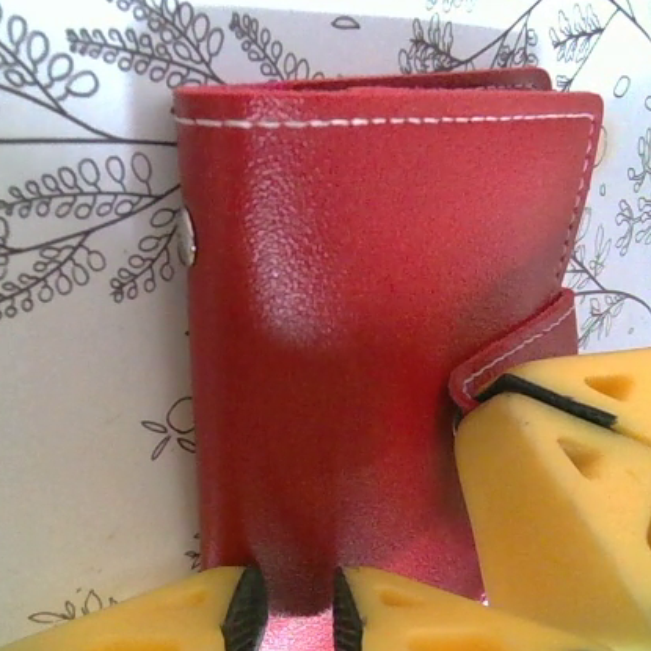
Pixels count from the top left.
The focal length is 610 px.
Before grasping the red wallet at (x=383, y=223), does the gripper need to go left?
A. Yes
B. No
B.
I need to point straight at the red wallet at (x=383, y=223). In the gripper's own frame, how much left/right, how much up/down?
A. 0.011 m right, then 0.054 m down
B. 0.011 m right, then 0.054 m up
B.
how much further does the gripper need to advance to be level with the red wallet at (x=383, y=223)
0.010 m
